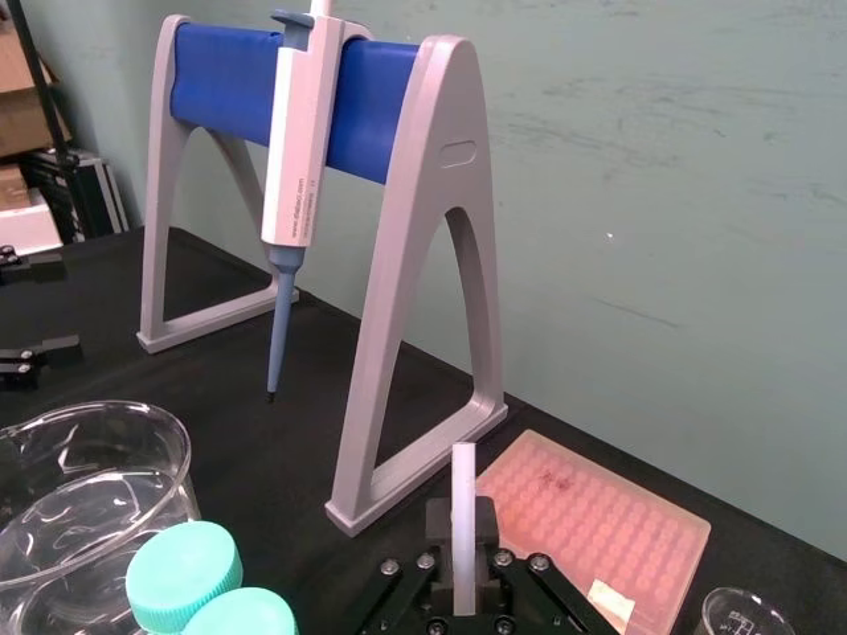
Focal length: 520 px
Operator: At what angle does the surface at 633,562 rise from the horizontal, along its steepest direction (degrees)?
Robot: around 3°
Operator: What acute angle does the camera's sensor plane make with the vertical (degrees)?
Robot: around 30°
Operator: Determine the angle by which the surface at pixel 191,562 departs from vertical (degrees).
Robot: around 85°
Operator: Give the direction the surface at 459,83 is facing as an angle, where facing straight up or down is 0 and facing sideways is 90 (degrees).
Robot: around 90°
